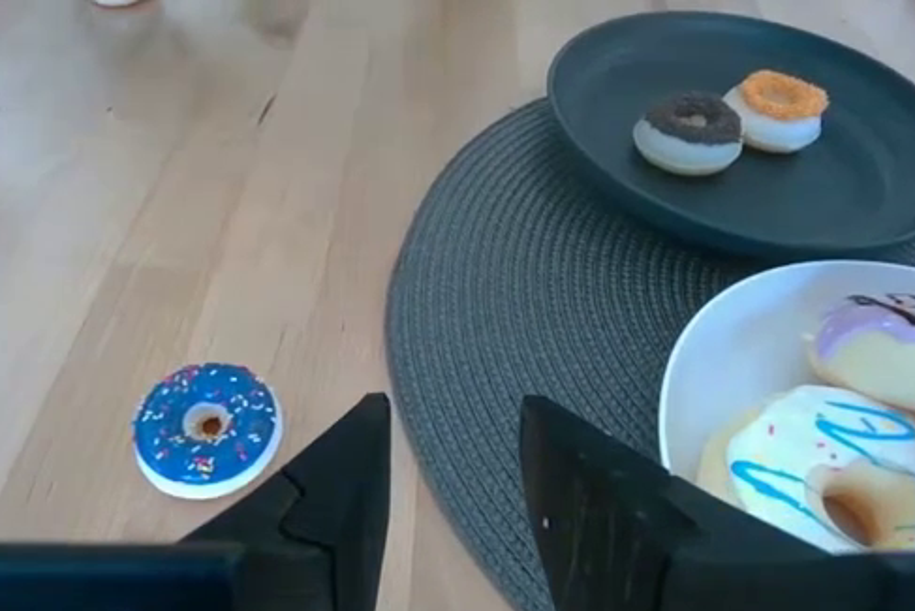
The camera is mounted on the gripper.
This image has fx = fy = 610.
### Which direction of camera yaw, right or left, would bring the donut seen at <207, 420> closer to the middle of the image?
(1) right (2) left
(2)

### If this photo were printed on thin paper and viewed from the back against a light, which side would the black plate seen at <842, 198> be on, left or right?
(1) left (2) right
(1)

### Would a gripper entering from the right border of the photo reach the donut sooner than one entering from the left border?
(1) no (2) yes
(1)

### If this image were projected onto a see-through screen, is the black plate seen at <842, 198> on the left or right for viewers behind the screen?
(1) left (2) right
(1)

